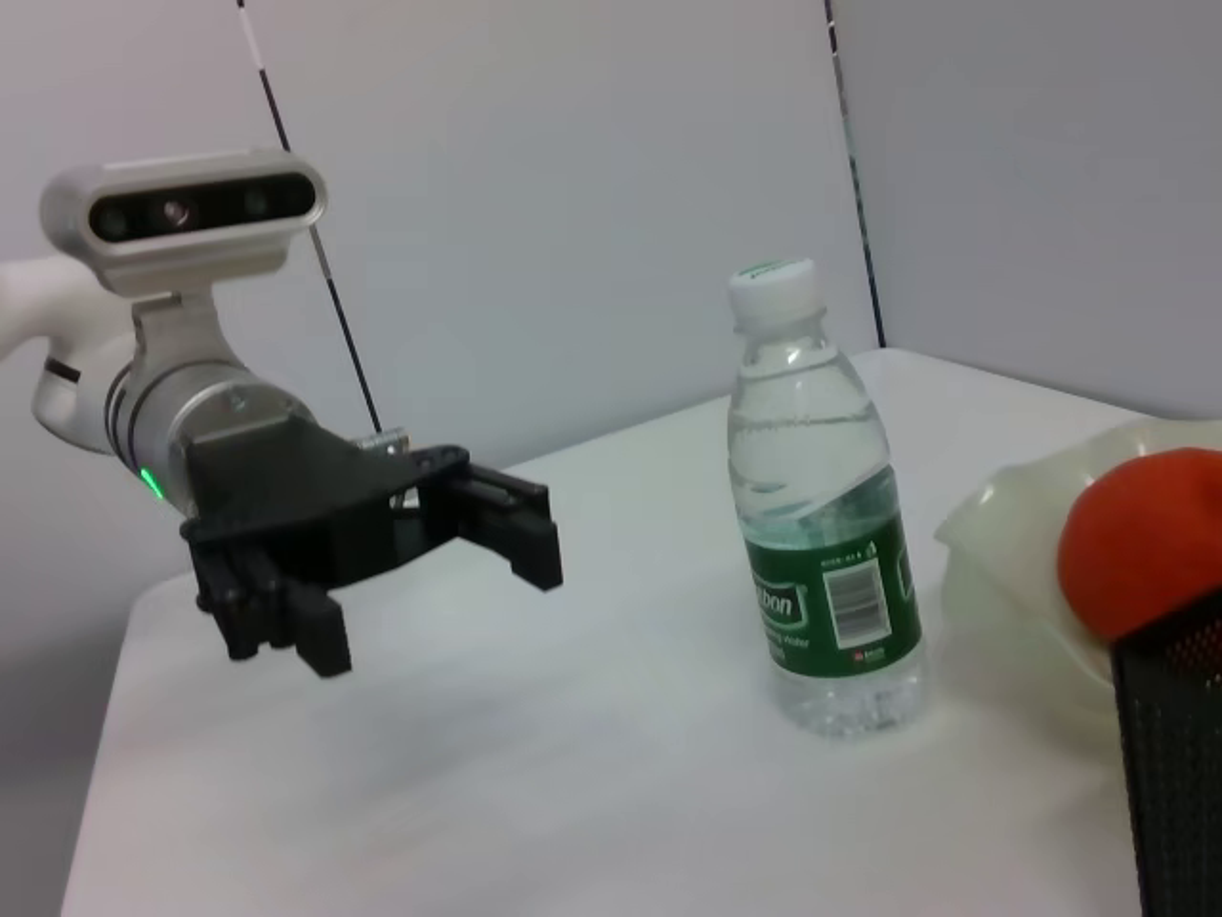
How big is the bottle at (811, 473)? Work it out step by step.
Real span ≈ 18.2 cm
Opposite edges: (769, 262), (863, 732)
Span in pixels = √((863 − 769)² + (732 − 262)²) = 479 px
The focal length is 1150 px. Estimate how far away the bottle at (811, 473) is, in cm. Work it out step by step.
Distance = focal length × real span ÷ span in pixels = 1150 × 18.2 ÷ 479 = 43.7 cm
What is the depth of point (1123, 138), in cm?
62.1
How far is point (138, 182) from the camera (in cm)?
38.1
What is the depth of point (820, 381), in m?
0.403
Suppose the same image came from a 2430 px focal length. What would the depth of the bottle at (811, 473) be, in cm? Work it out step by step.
Distance = focal length × real span ÷ span in pixels = 2430 × 18.2 ÷ 479 = 92.3 cm
